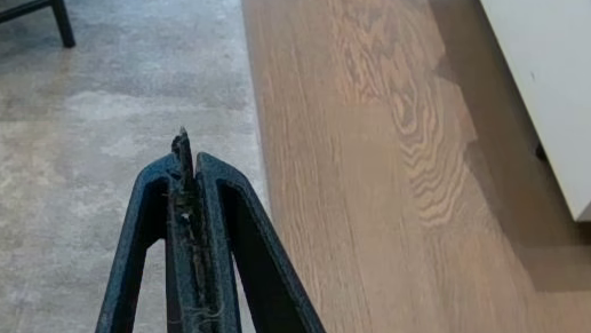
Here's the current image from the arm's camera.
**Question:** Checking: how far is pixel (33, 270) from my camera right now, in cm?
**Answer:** 124.9

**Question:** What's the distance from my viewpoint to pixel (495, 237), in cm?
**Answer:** 143.2

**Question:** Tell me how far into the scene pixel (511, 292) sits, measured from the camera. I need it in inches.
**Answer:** 53.7

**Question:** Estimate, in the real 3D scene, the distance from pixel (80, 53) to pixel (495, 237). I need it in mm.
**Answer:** 919

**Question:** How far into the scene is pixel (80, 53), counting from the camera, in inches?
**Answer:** 62.8

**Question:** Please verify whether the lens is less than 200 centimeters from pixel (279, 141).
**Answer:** yes

